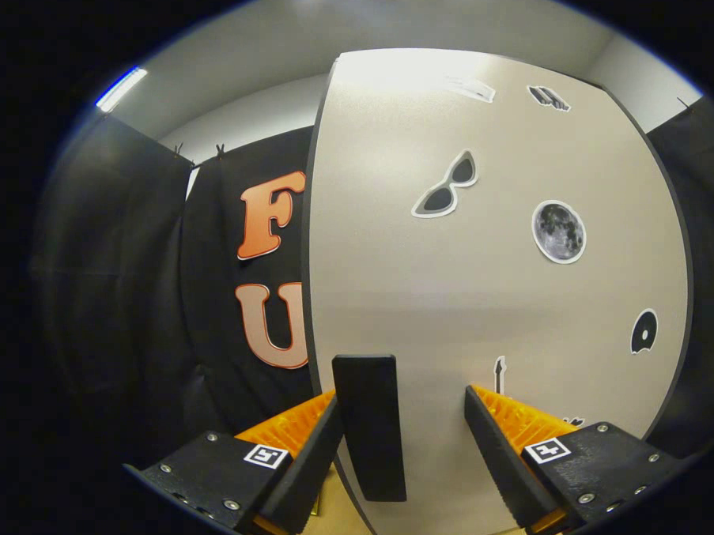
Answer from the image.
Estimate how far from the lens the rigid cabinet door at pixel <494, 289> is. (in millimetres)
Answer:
147 millimetres
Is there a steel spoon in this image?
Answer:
no
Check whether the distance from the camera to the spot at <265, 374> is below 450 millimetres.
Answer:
no
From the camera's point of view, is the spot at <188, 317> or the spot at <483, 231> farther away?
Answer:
the spot at <188, 317>
